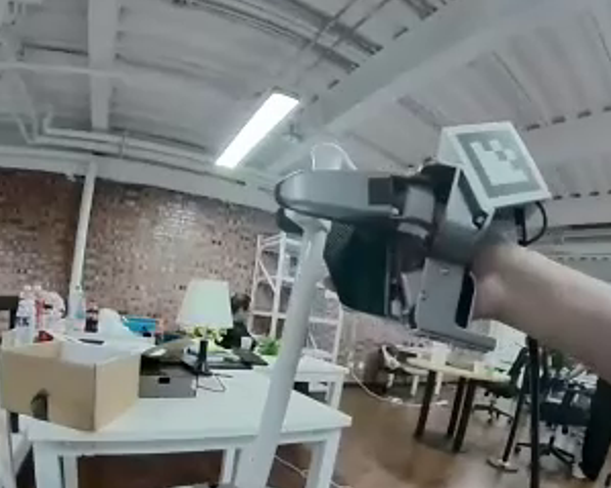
<question>Give an estimate of the distance between the spot at pixel x=246, y=215 and the spot at pixel x=99, y=284. Measure in m.</question>
<answer>2.0 meters</answer>
<question>What's the z-distance of the spot at pixel x=268, y=143 from the camera (m)?</question>
<answer>3.6 meters</answer>
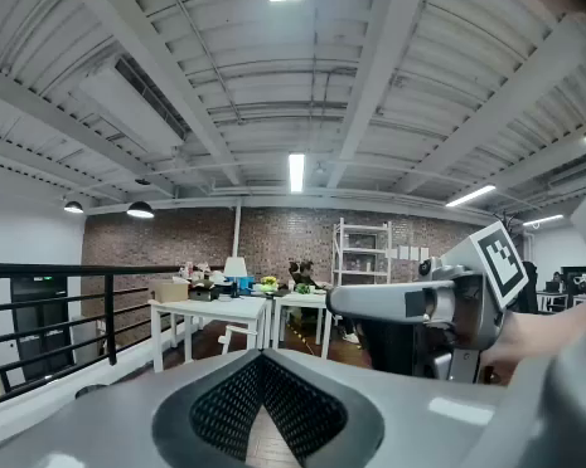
<question>Give an estimate of the distance between the spot at pixel x=330, y=245 and the spot at pixel x=126, y=238. Measure in m.</question>
<answer>5.5 meters</answer>
<question>What's the z-distance of the spot at pixel x=218, y=88 from the camera (m)?</question>
<answer>1.8 meters</answer>
